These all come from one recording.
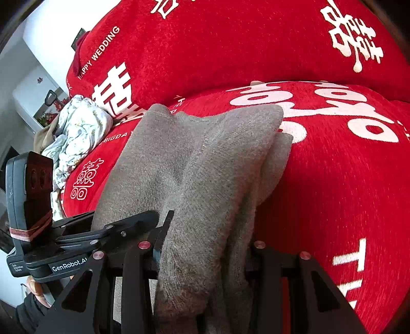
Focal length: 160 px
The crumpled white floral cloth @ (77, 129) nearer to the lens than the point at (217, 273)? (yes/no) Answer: No
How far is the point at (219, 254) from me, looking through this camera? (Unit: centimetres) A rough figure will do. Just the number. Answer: 7
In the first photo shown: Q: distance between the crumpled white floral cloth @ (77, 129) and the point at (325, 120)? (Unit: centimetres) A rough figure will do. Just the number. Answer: 90
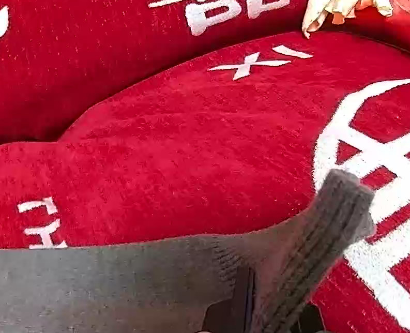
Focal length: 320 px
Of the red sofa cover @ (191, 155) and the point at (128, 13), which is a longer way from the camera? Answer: point at (128, 13)
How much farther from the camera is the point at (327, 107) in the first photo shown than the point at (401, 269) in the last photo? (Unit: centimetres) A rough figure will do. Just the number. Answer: 7
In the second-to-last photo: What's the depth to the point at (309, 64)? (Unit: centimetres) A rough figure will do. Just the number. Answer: 23
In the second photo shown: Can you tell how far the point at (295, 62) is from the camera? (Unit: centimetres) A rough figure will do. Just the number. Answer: 31
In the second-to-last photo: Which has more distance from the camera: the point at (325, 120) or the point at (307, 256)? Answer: point at (325, 120)
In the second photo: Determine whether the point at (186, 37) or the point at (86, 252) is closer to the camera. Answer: point at (86, 252)
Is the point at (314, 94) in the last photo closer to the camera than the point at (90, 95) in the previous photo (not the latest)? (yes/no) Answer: Yes
